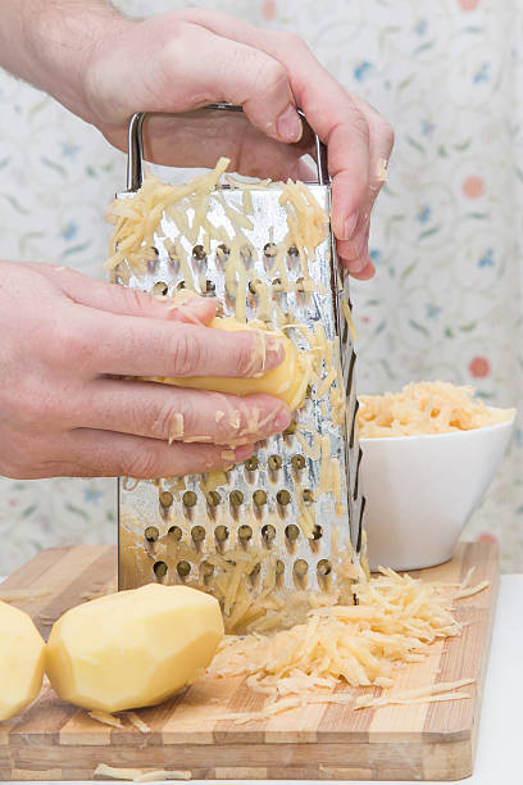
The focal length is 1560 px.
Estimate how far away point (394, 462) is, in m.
0.794
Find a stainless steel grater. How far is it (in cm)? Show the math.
Pixel: (280, 462)
Opposite edges: (237, 108), (253, 589)
Span in pixels = √((253 − 237)² + (589 − 108)²) = 481 px
Physical span ≈ 23.1 cm
Distance from the camera = focal length × physical span ÷ span in pixels = 1560 × 23.1 ÷ 481 = 74.9 cm
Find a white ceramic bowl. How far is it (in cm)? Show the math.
Pixel: (426, 491)
Opposite edges: (368, 553), (509, 420)
Span in pixels = √((509 − 368)² + (553 − 420)²) = 194 px
Physical span ≈ 10.0 cm
Distance from the camera = focal length × physical span ÷ span in pixels = 1560 × 10.0 ÷ 194 = 80.4 cm
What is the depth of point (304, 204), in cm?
73.3
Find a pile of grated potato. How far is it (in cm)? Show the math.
Pixel: (351, 648)
Opposite edges: (210, 674), (487, 584)
Span in pixels = √((487 − 210)² + (674 − 584)²) = 291 px
Physical span ≈ 12.8 cm
Distance from the camera = focal length × physical span ÷ span in pixels = 1560 × 12.8 ÷ 291 = 68.6 cm
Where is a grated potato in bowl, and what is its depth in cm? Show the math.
Pixel: (426, 411)
Opposite edges: (358, 414), (514, 409)
Span in pixels = √((514 − 358)² + (414 − 409)²) = 156 px
Physical span ≈ 8.3 cm
Distance from the camera = focal length × physical span ÷ span in pixels = 1560 × 8.3 ÷ 156 = 83.0 cm
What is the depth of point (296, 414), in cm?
73.9
